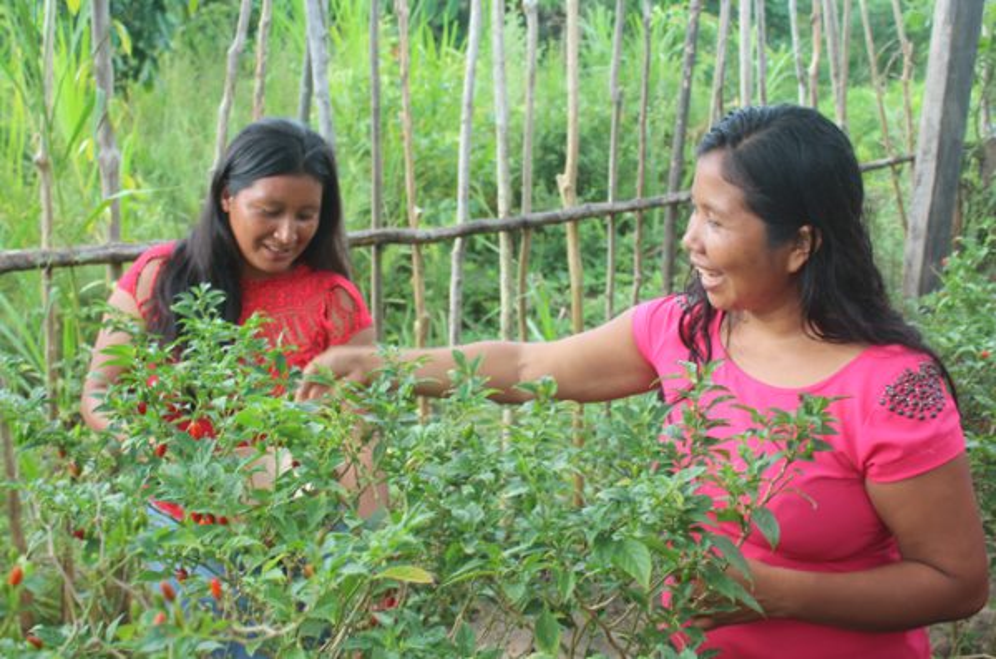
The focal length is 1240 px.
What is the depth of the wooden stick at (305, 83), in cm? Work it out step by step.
Edges: (308, 47), (302, 123)
True size ≈ 16.0 cm
Apparent size = √((308 − 302)² + (123 − 47)²) = 76 px
Distance = focal length × true size ÷ apparent size = 1240 × 16.0 ÷ 76 = 261.1 cm
